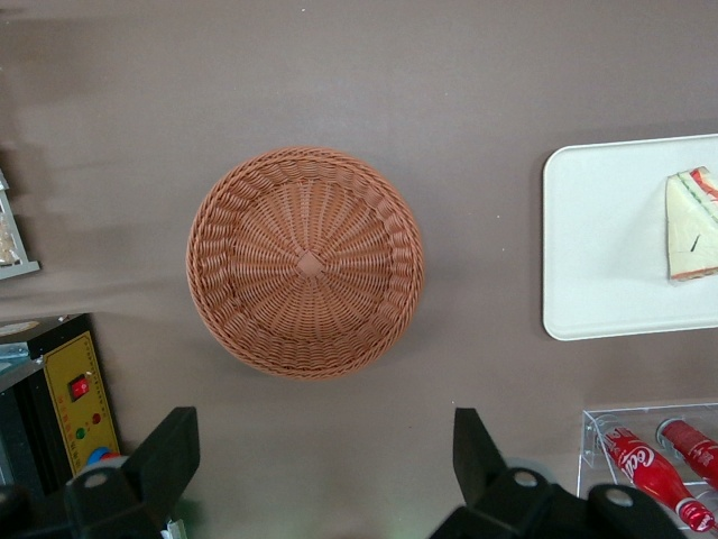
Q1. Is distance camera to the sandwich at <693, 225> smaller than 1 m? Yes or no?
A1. yes

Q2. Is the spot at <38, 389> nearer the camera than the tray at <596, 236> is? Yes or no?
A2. yes

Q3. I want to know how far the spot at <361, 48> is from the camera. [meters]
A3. 0.538 m

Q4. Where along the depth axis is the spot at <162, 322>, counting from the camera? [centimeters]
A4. 60.8 cm

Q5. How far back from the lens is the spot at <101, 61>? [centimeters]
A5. 53.6 cm

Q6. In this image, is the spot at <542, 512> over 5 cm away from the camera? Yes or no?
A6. yes

